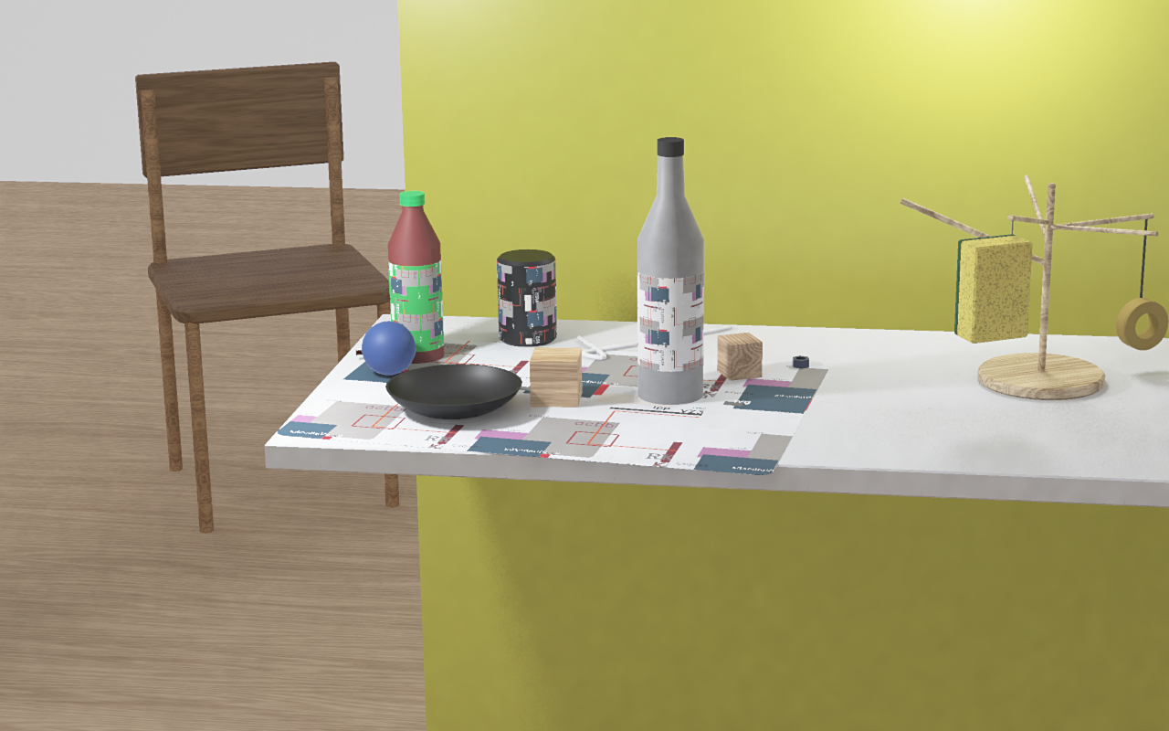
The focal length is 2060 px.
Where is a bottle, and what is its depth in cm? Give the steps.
Pixel: (416, 278)
Endpoints: (412, 191), (418, 362)
Size in the image = √((418 − 412)² + (362 − 191)²) = 171 px
True size ≈ 21.1 cm
Distance from the camera = focal length × true size ÷ size in the image = 2060 × 21.1 ÷ 171 = 254.2 cm
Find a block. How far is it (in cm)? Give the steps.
Pixel: (739, 356)
Endpoints: (739, 333), (739, 379)
Size in the image = 379 − 333 = 46 px
True size ≈ 5.4 cm
Distance from the camera = focal length × true size ÷ size in the image = 2060 × 5.4 ÷ 46 = 241.8 cm
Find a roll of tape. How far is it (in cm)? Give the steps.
Pixel: (1153, 329)
Endpoints: (1130, 346), (1153, 301)
Size in the image = √((1153 − 1130)² + (346 − 301)²) = 51 px
True size ≈ 5.9 cm
Distance from the camera = focal length × true size ÷ size in the image = 2060 × 5.9 ÷ 51 = 238.3 cm
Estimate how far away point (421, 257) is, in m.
2.495
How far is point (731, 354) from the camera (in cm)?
244.1
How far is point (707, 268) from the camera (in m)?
2.862
